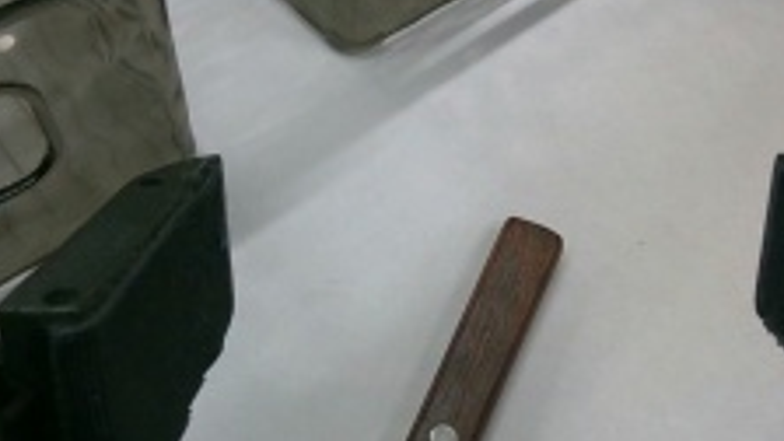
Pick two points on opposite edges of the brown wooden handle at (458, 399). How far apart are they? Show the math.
True size ≈ 1.4 cm
Edge pixels: (431, 388), (489, 413)
Size in the image = sqrt((489 - 431)^2 + (413 - 388)^2) = 63 px
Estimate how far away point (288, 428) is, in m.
0.17
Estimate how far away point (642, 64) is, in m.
0.25
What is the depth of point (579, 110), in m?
0.23
